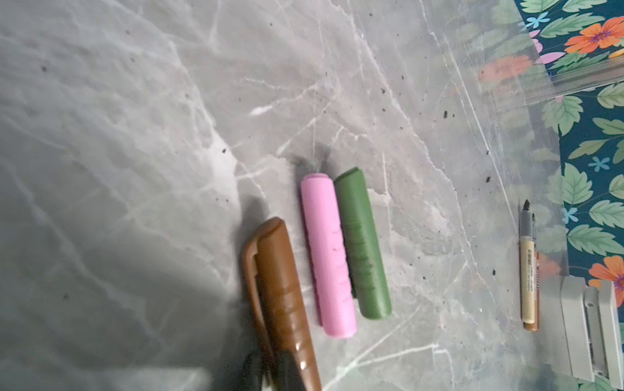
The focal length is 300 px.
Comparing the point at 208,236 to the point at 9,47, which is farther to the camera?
the point at 208,236

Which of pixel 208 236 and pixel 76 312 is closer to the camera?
pixel 76 312

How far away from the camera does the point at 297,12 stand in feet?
0.42

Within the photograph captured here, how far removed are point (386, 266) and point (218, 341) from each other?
100mm

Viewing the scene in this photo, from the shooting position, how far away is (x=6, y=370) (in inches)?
2.09

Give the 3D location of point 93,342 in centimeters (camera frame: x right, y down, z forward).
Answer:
(-5.2, 3.3, 6.5)

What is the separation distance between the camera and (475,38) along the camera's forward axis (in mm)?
312

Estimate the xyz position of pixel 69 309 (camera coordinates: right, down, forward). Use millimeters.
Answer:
(-56, 25, 62)

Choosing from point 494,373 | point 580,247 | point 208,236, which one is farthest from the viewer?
point 580,247

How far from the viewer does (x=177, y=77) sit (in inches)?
3.36

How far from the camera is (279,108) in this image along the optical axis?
115 millimetres

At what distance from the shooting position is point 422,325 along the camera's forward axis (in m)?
0.19

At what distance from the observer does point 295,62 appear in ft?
0.41

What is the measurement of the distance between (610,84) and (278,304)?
844mm

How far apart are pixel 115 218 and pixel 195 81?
4.5 centimetres

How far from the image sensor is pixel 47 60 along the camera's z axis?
0.06m

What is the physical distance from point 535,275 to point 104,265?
41.7 centimetres

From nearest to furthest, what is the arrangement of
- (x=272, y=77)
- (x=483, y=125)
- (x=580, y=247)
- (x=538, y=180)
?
(x=272, y=77)
(x=483, y=125)
(x=538, y=180)
(x=580, y=247)

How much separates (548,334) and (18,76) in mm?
568

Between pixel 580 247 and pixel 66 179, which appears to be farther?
pixel 580 247

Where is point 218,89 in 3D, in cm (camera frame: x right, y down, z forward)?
(-3.1, -3.2, 9.6)

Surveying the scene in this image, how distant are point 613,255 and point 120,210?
0.82 metres

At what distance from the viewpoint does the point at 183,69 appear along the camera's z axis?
0.09 metres
